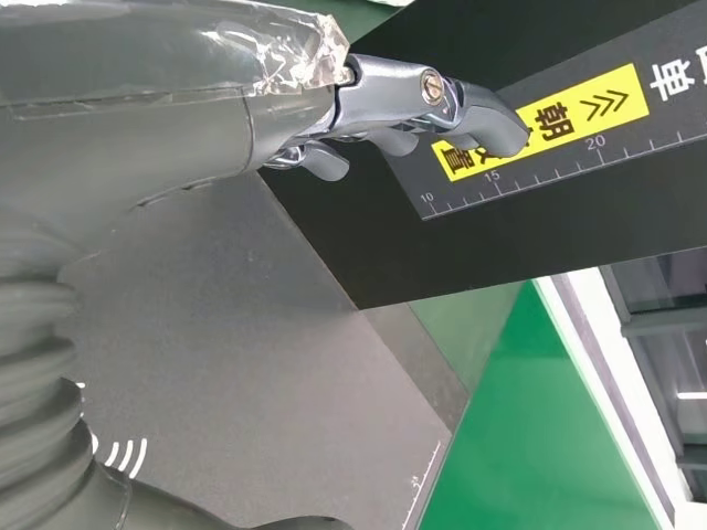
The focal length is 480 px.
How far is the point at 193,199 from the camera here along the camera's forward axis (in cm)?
26.3

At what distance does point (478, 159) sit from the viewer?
8.56 inches

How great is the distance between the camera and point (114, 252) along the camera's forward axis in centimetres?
22.9

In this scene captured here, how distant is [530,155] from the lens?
20.3 cm

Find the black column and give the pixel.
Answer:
[631, 200]
